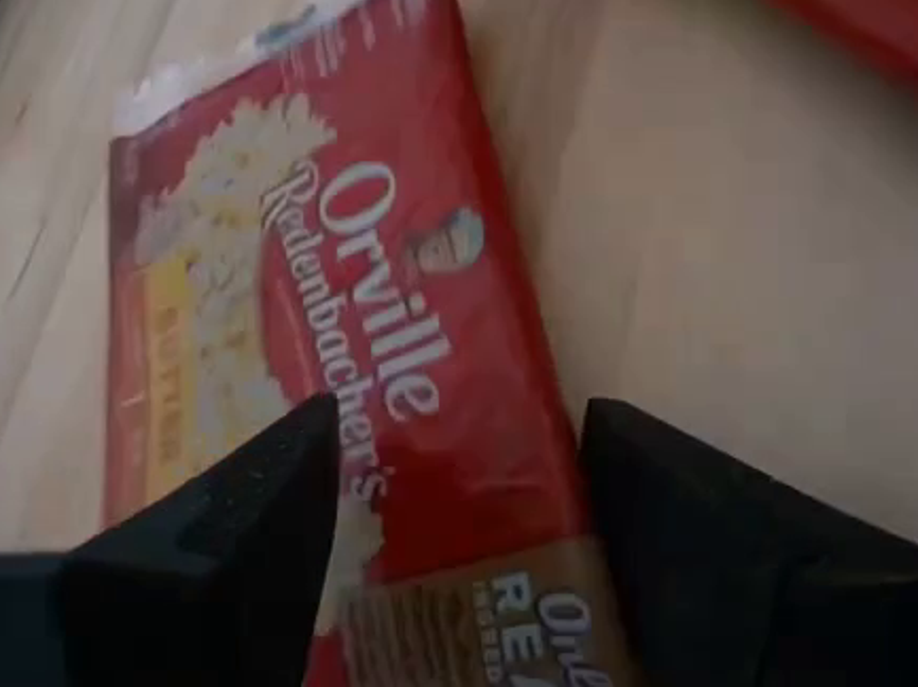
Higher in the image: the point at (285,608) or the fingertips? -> the fingertips
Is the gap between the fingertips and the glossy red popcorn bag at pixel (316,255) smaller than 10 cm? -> yes
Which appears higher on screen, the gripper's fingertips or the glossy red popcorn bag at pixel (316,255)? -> the glossy red popcorn bag at pixel (316,255)
